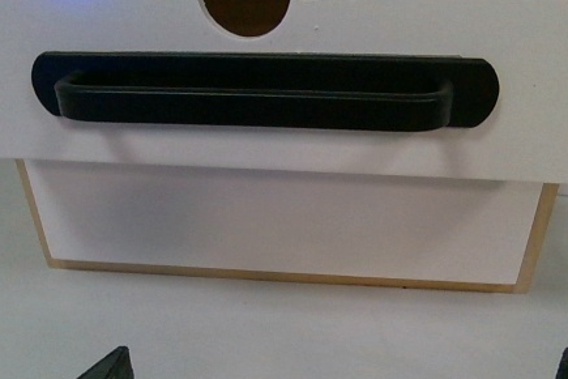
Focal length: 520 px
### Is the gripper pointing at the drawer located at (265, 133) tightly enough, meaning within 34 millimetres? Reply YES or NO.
YES

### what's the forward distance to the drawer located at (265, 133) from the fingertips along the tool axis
Roughly 16.6 centimetres

